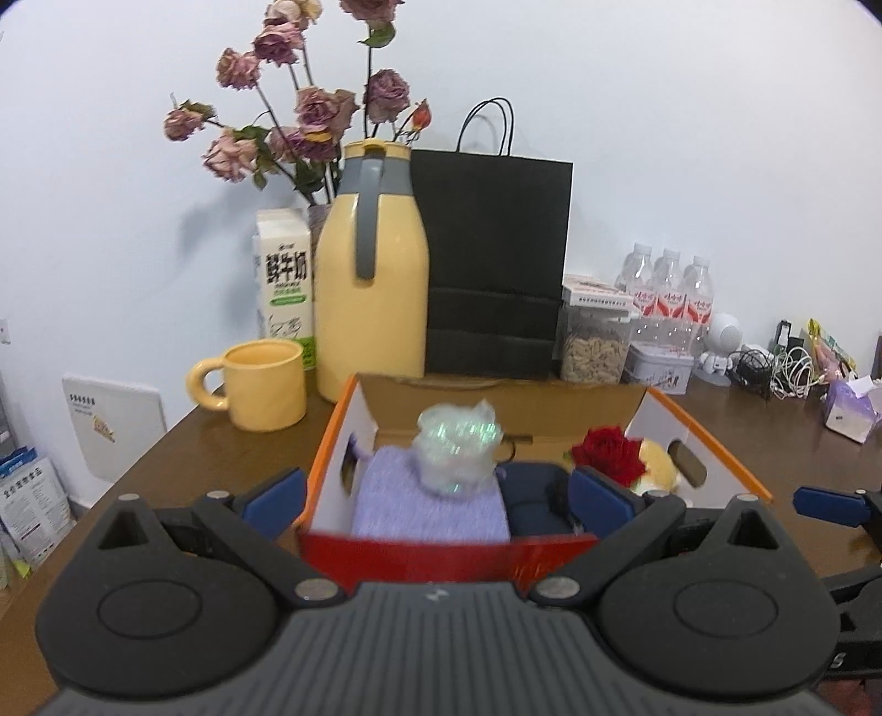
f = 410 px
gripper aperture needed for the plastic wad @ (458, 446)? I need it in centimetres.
5.6 centimetres
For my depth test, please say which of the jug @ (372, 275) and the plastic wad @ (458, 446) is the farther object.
The jug
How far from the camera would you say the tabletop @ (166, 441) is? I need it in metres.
0.376 metres
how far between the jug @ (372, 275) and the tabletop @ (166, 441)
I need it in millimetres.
295 millimetres
